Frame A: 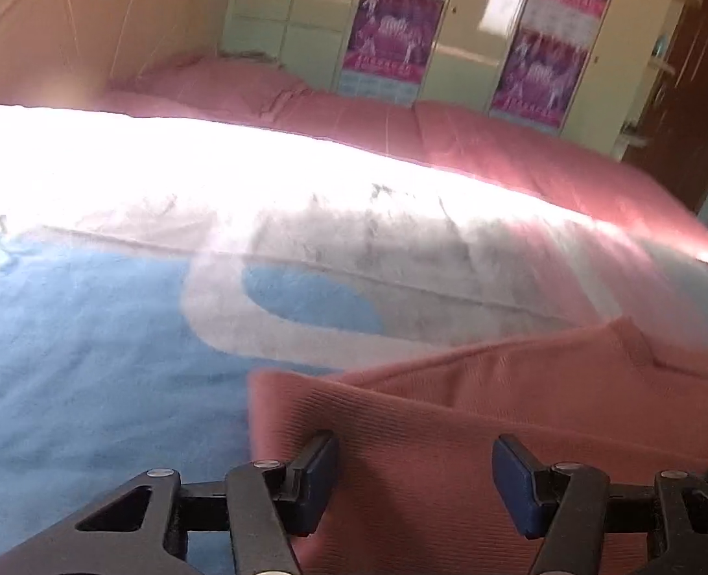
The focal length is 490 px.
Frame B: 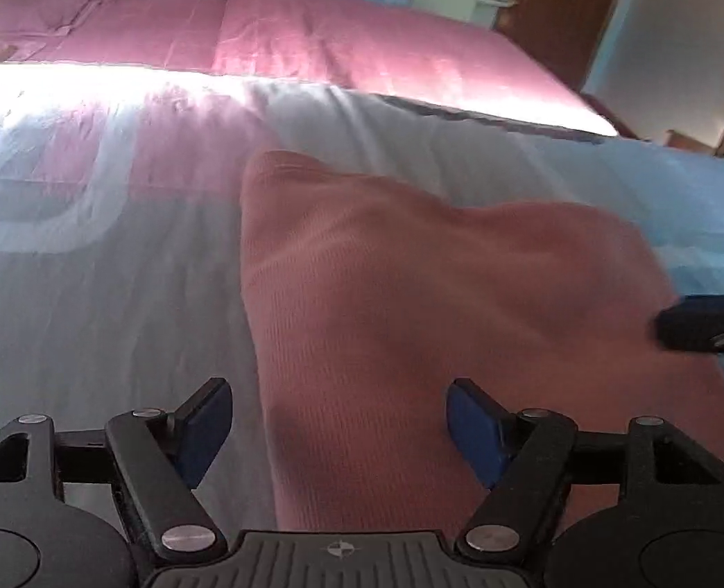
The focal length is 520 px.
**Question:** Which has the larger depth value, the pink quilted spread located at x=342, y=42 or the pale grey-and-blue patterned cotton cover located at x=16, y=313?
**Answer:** That's the pink quilted spread.

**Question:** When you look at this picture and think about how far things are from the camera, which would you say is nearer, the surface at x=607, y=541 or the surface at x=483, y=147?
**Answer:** The nearer one is the surface at x=607, y=541.

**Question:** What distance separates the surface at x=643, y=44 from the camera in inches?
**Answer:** The surface at x=643, y=44 sits about 101.0 inches away.

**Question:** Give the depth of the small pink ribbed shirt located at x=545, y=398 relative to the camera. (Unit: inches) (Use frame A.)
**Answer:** Somewhere near 7.5 inches.

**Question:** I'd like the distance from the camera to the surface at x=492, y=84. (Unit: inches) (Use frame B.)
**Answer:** I'd say 48.3 inches.

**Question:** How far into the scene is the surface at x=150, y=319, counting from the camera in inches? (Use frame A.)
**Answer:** Estimated at 7.7 inches.

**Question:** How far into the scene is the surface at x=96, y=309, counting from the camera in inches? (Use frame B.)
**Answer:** It's about 8.4 inches away.

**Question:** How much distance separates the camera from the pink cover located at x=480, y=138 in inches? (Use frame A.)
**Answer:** Somewhere near 53.9 inches.

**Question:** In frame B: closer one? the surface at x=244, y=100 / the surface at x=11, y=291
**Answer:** The surface at x=11, y=291 is in front.

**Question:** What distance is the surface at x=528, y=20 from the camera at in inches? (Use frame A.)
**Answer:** Somewhere near 75.6 inches.

